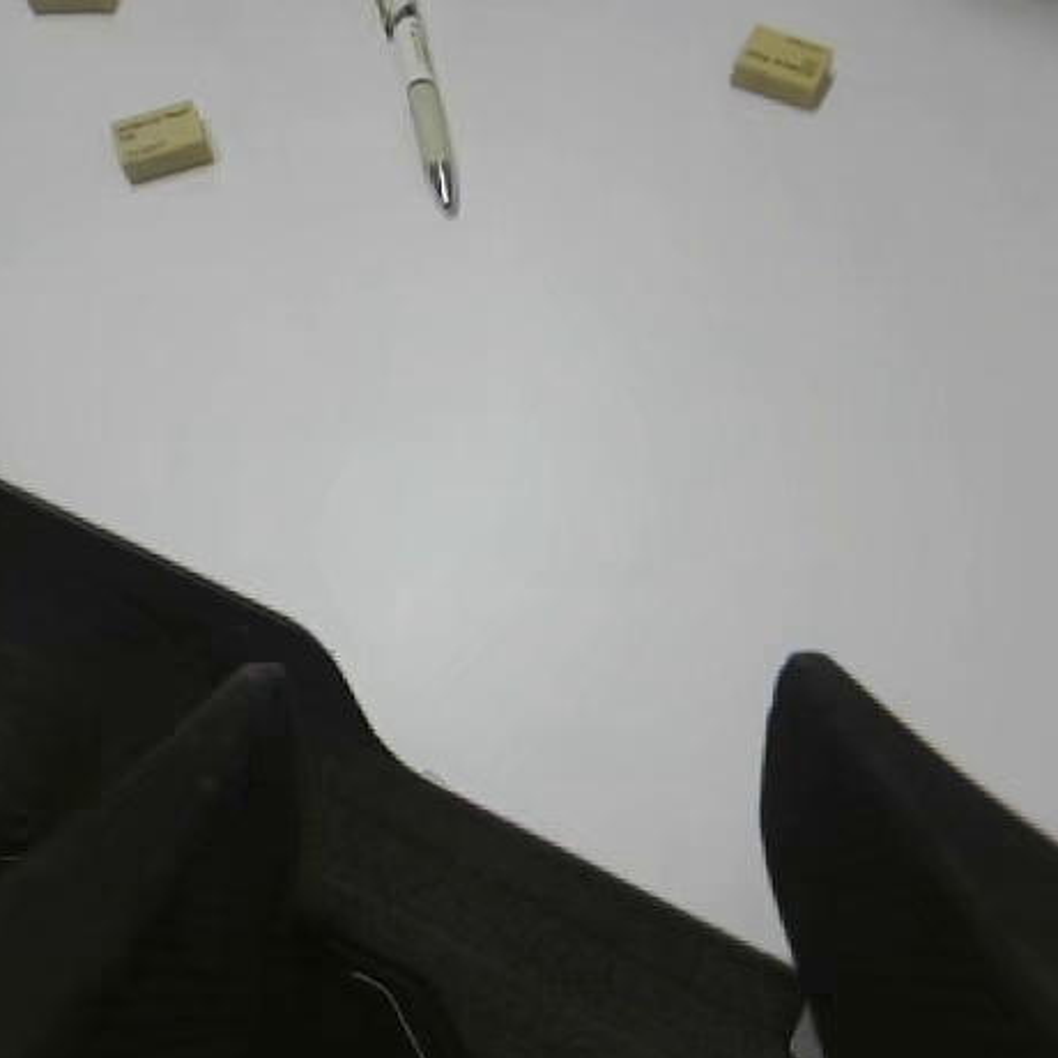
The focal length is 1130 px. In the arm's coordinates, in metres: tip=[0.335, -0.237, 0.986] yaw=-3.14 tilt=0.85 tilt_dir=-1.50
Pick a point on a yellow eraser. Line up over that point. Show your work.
Yellow eraser: at (780, 67)
Where the gripper would land: (596, 978)
Offset right in the picture ≈ 0.081 m
Offset up in the picture ≈ 0.289 m
Picture right, in the arm's axes = (cos(yaw), sin(yaw)) = (cos(-3.14), sin(-3.14)) = (-1.000, -0.002)
Picture up, in the arm's axes = (-sin(yaw), cos(yaw)) = (0.002, -1.000)
Move = offset right × picture right + offset up × picture up = 0.081 × (-1.000, -0.002) + 0.289 × (0.002, -1.000) = (-0.080, -0.289) m
Target = tip + move = (0.335, -0.237) + (-0.080, -0.289) = (0.255, -0.526) m
Length of the move = √((-0.080)² + (-0.289)²) = 0.300 m
Lined up before the move (within 0.02 m)? 0.300 ≥ 0.02, so no
